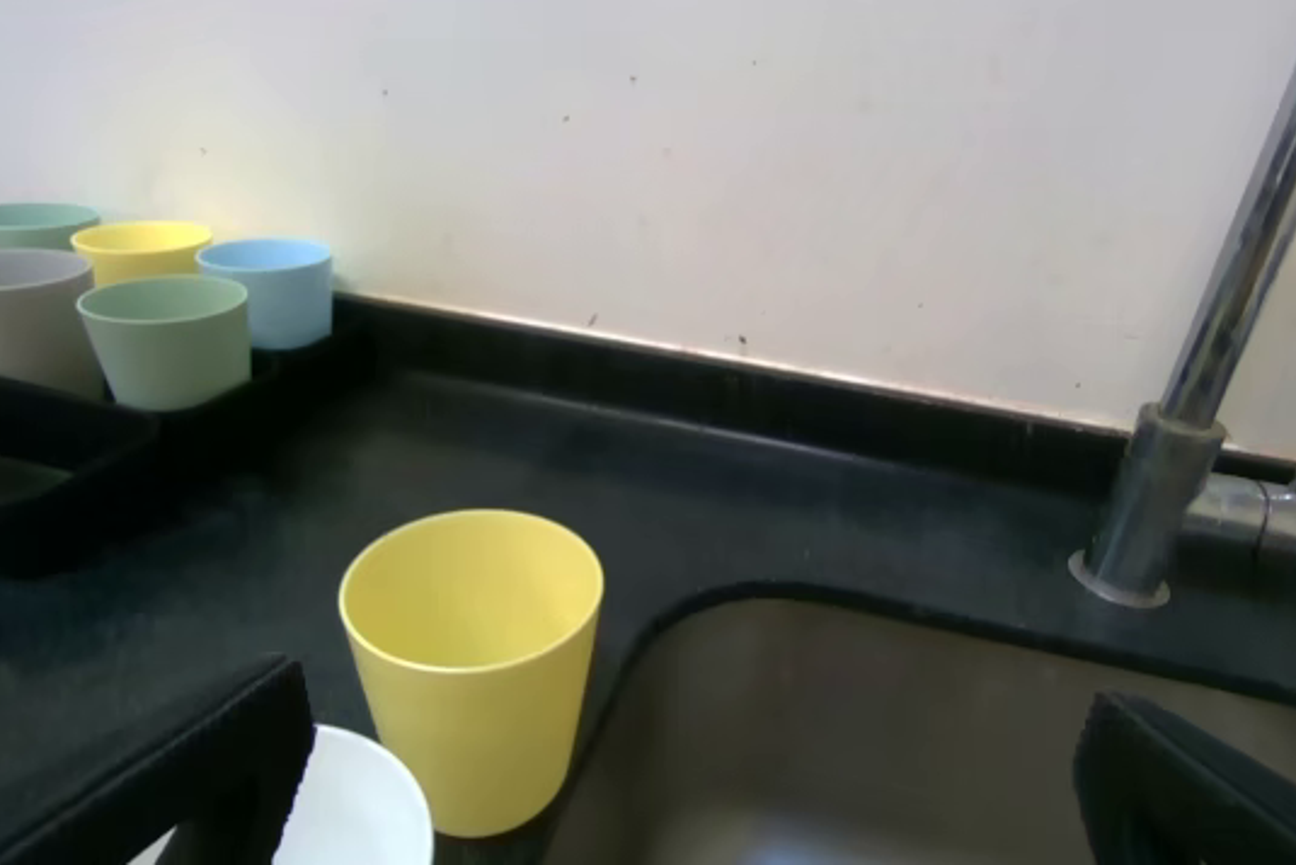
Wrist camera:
- Which horizontal direction in the frame leads the faucet to the yellow cup?
- left
- Is the measured width of the yellow cup below 0.04 m?
- no
- Starting at the yellow cup in the picture, would you move down or up to reach the faucet?
- up
